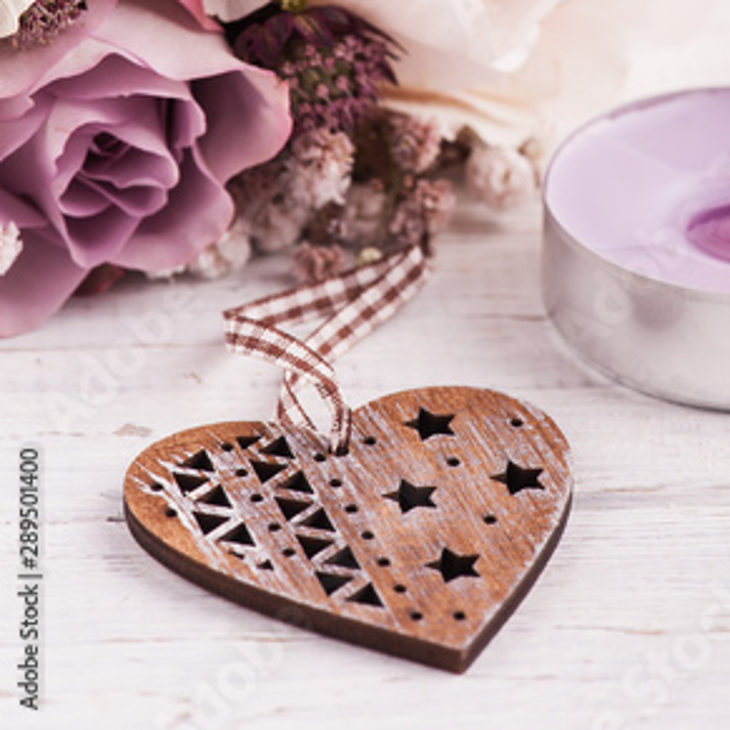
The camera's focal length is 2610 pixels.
[request] For this image, determine the depth of the wooden heart ornament located at (367, 518).
[reply] Around 27.7 cm
[request] Looking at this picture, how long is the wooden heart ornament located at (367, 518)?
[reply] Around 4.6 cm
